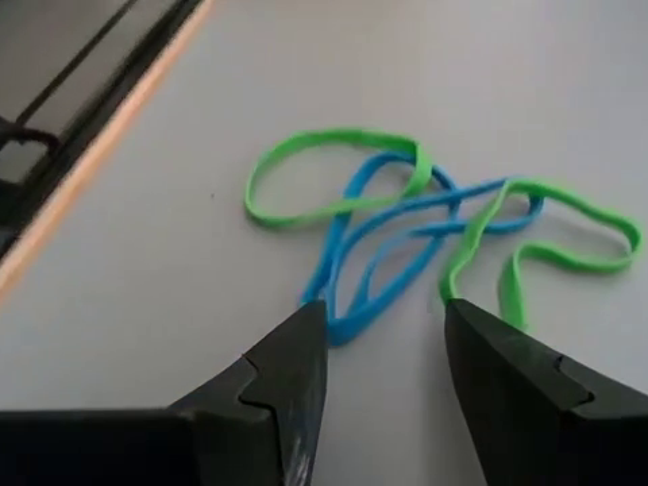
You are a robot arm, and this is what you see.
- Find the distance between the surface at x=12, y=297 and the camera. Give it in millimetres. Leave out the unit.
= 157
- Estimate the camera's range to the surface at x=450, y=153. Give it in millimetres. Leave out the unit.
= 161
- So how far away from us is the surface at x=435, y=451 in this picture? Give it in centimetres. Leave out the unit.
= 10.4
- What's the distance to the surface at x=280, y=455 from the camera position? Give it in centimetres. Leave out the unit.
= 6.0
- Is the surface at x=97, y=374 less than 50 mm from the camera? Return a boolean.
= False
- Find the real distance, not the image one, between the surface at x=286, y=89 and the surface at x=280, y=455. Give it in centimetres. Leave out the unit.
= 17.5
